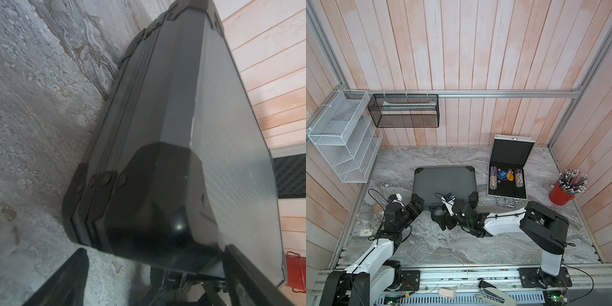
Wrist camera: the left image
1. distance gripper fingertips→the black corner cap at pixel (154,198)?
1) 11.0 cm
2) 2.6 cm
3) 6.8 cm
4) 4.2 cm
4
